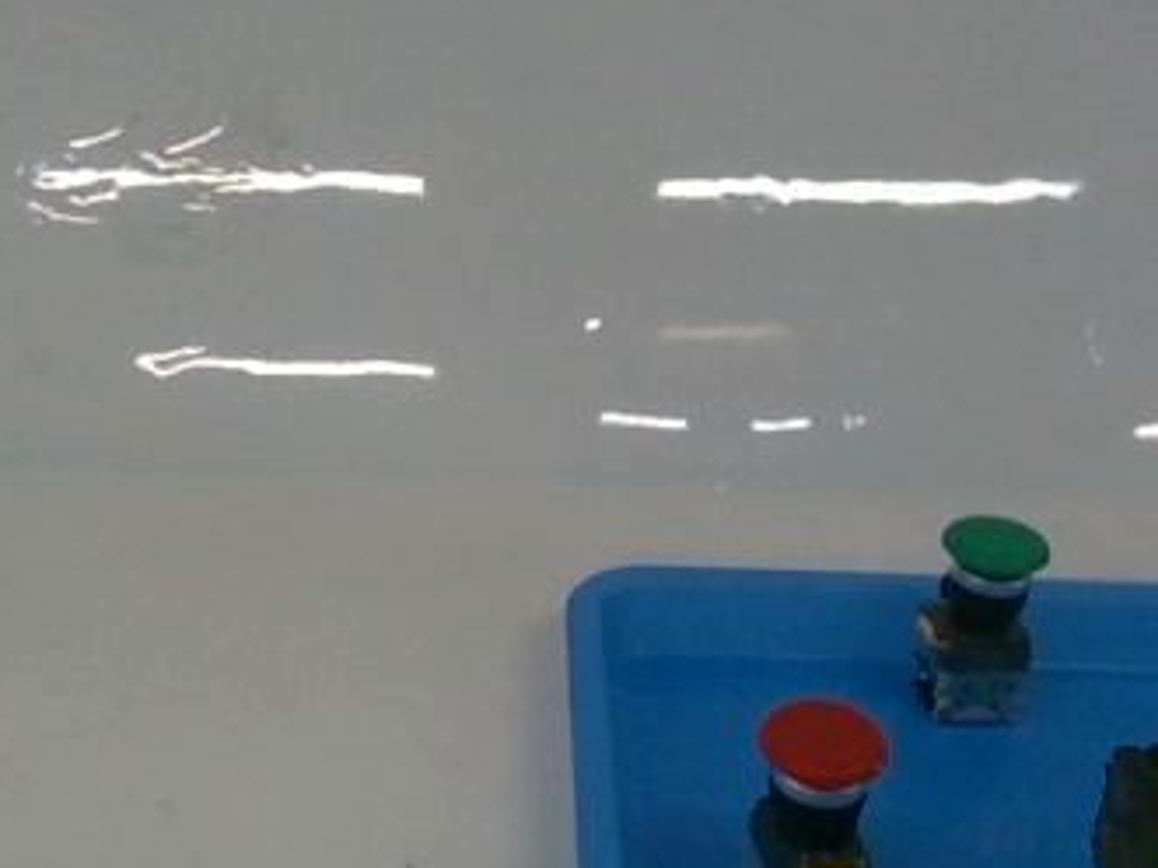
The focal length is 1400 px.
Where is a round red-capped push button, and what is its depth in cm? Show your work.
Location: (823, 747)
Edge pixels: (760, 747), (886, 747)
Size in pixels = 886 − 760 = 126 px
Actual size ≈ 3.8 cm
Depth = focal length × actual size ÷ size in pixels = 1400 × 3.8 ÷ 126 = 42.2 cm
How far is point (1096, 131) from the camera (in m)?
0.70
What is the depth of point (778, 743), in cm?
42.8
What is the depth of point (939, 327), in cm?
72.0
